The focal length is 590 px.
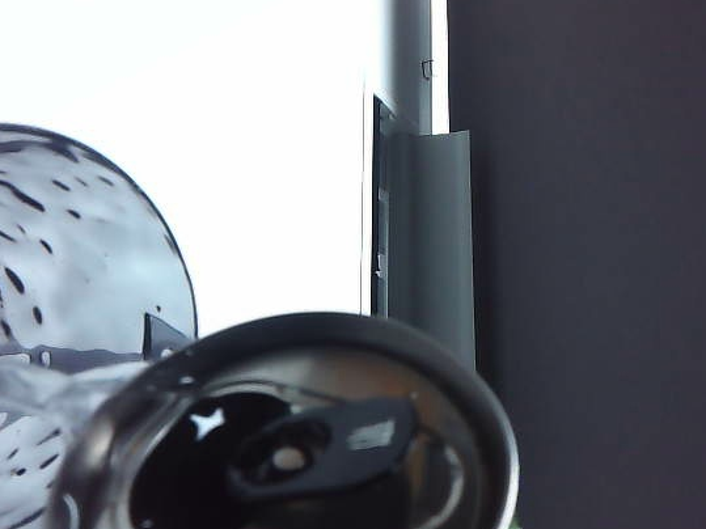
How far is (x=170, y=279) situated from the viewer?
0.461 feet

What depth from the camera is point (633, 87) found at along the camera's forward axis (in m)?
0.497

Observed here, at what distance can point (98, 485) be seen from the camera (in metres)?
0.067

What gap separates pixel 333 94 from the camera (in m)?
0.423

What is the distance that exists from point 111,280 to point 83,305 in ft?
0.049

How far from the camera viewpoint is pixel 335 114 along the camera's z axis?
0.424 meters

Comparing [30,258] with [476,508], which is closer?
[476,508]

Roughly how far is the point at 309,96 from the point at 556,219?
0.243 m

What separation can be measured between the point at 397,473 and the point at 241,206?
26.7cm

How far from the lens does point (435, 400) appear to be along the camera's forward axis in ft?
0.248

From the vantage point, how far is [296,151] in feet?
1.221

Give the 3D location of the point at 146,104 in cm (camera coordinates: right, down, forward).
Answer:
(-9.0, -7.0, 26.5)

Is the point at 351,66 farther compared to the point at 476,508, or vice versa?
the point at 351,66

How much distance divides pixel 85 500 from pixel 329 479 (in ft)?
0.087

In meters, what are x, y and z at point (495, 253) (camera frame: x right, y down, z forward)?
(0.127, -0.010, 0.526)

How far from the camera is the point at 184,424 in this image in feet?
0.246

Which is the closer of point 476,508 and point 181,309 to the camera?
point 476,508

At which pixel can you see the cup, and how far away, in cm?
(67, 345), 16.1 cm
